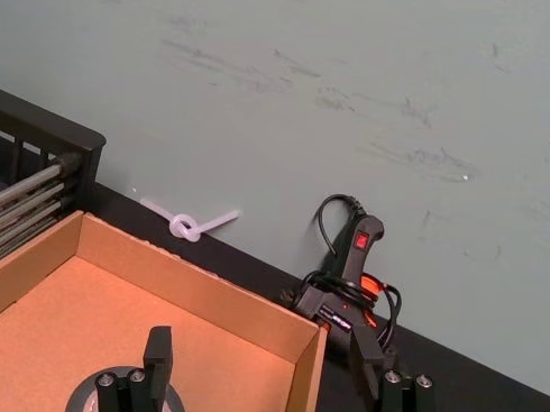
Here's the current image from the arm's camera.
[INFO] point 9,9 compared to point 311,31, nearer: point 311,31
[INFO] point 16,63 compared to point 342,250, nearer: point 342,250
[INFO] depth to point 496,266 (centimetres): 36.8
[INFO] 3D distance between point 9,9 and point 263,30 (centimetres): 24.9
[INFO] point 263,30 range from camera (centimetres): 34.5
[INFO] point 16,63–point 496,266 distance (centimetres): 47.4
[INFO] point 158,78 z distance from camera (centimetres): 38.2
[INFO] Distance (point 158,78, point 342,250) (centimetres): 21.6
